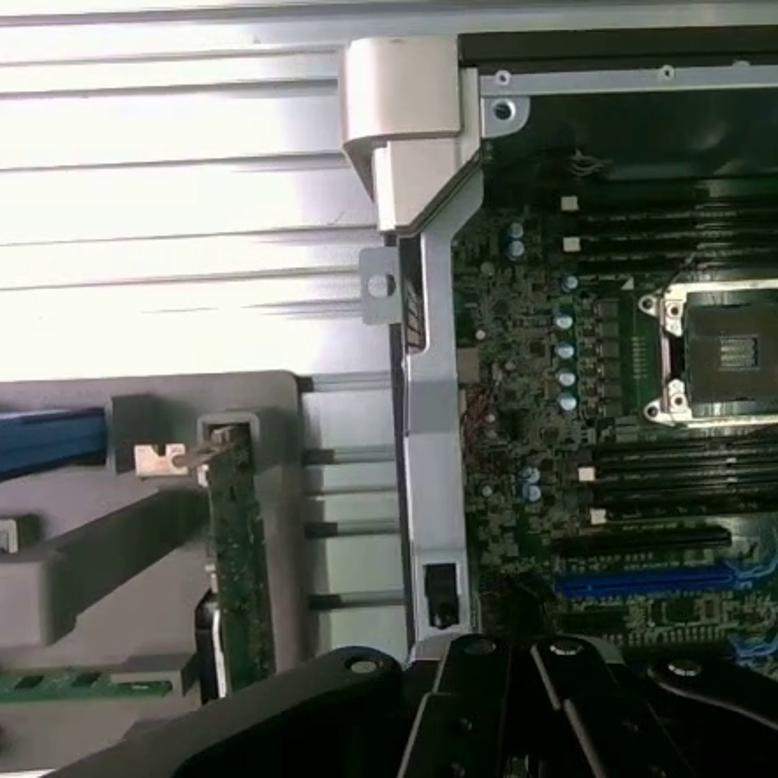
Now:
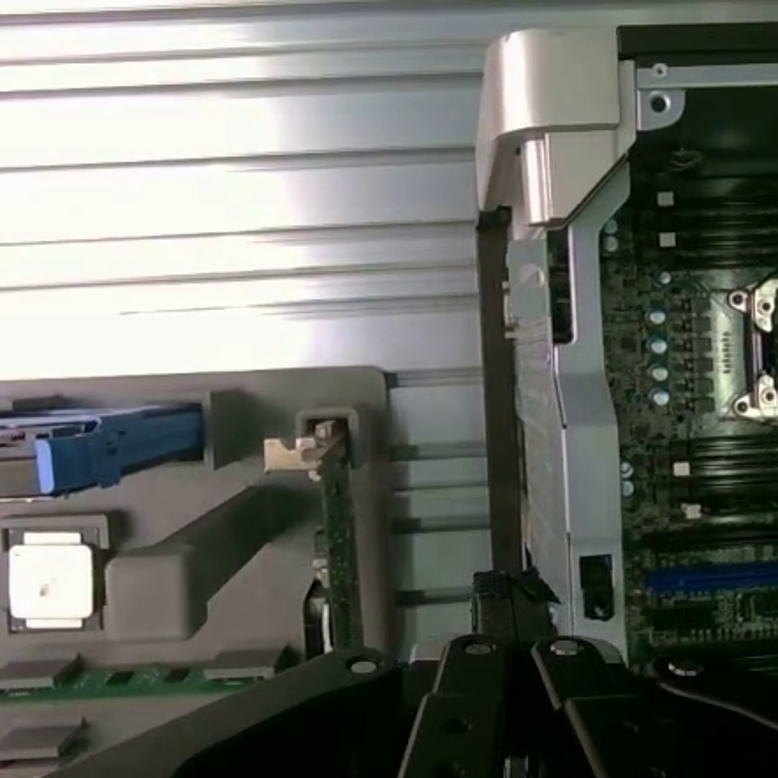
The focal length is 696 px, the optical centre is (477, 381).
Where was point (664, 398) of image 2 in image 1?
[571, 403]
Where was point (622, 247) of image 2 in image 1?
[529, 251]
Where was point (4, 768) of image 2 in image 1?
out of view
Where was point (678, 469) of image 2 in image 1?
[583, 474]
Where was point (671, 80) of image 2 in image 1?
[514, 87]
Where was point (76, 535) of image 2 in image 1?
out of view
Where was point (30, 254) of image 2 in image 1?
out of view
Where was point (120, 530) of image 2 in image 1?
[32, 534]
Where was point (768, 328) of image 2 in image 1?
[678, 332]
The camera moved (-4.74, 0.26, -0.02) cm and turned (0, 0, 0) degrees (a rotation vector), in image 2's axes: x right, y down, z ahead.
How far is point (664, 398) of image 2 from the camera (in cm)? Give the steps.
Match in image 1: (571, 403)
Lens distortion: small
With the camera's turn undone = (571, 403) rotated by (0, 0, 0) degrees = (571, 403)
Disparity in x = 571 − 664 = -93 px
Pixels from centre = 571 − 477 = 94 px
Depth = (focal length × move right − pixels from centre × move ahead) ÷ disparity = (696 × (-4.74) − 94 × (-0.02)) ÷ (-93) = (-3299.04 − (-1.88)) ÷ (-93) = -3297.16 ÷ (-93) = 35.5 cm
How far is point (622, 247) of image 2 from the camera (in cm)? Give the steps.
Match in image 1: (529, 251)
Lens distortion: small
With the camera's turn undone = (529, 251) rotated by (0, 0, 0) degrees = (529, 251)
Disparity in x = 529 − 622 = -93 px
Pixels from centre = 529 − 477 = 52 px
Depth = (focal length × move right − pixels from centre × move ahead) ÷ disparity = (696 × (-4.74) − 52 × (-0.02)) ÷ (-93) = (-3299.04 − (-1.04)) ÷ (-93) = -3298 ÷ (-93) = 35.5 cm
